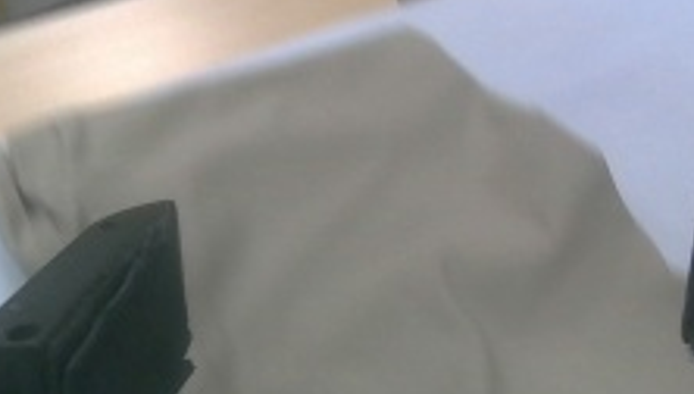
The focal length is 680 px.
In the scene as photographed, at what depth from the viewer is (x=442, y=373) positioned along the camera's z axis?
0.21 meters

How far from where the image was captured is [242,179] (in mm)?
261

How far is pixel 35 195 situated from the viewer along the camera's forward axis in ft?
0.78

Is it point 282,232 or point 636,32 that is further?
point 636,32

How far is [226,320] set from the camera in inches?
8.54

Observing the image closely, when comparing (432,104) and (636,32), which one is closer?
(432,104)

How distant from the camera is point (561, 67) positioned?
32.5cm

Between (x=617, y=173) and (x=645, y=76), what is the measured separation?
7.6cm

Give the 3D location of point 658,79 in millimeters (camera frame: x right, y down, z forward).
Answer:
(151, -57, 324)

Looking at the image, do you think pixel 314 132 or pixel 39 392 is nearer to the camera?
pixel 39 392

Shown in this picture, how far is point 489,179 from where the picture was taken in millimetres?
269

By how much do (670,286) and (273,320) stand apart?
14.1 centimetres

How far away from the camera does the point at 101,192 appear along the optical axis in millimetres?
248

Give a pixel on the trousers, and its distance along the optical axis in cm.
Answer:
(395, 257), 23.8 cm

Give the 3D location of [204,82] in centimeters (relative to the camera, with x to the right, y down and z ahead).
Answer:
(-6.2, -5.0, 30.0)

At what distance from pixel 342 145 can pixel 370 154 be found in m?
0.01

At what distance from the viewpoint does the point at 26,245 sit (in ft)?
0.74

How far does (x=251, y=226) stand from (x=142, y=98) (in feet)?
0.28
